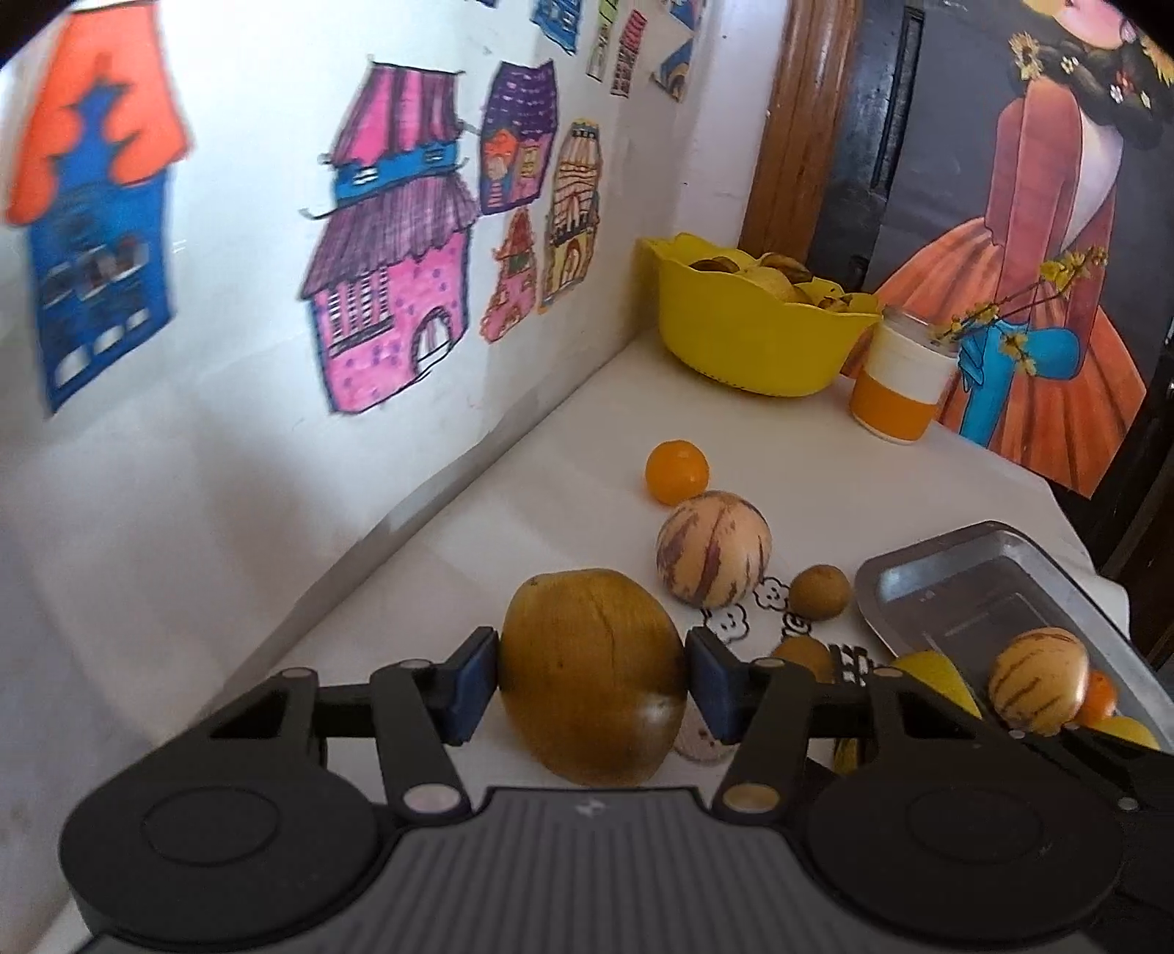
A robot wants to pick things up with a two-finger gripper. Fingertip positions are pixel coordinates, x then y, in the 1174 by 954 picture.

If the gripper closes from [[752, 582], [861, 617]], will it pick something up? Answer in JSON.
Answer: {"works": false, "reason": "blocked"}

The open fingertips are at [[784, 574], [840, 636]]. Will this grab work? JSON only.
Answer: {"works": true}

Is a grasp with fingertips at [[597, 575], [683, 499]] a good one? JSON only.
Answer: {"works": false, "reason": "slips"}

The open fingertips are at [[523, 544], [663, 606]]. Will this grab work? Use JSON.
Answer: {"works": false, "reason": "misses"}

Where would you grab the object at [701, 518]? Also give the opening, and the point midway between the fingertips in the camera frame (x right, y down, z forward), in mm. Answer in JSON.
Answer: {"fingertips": [[605, 561], [795, 575]], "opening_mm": 88, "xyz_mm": [49, 28, 227]}

